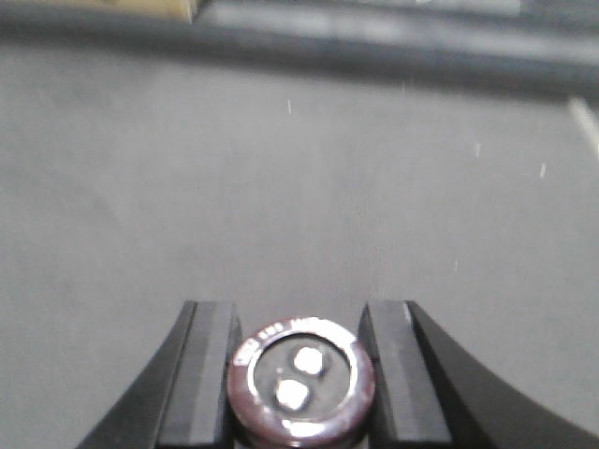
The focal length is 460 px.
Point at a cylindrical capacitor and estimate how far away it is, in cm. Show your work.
Pixel: (300, 381)
Edge pixels: (227, 383), (373, 383)
Apparent span = 373 - 227 = 146 px
Actual span: about 2.7 cm
Depth = focal length * actual span / apparent span = 460 * 2.7 / 146 = 8.5 cm
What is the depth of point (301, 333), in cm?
9.4
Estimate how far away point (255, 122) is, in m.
0.753
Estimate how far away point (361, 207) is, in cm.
62.3
